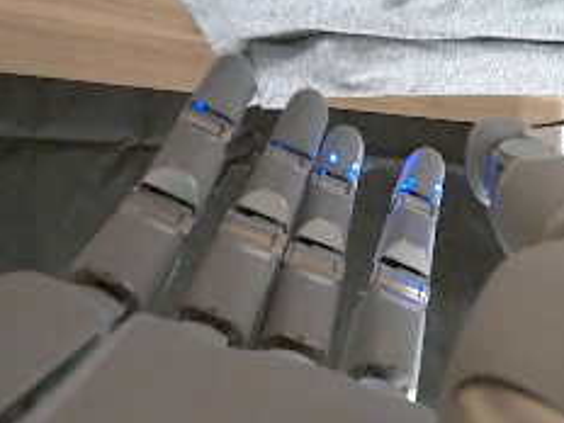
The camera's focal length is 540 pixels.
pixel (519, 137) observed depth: 11.0 centimetres.
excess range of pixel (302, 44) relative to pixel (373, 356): 20.1 centimetres.
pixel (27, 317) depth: 7.1 centimetres.
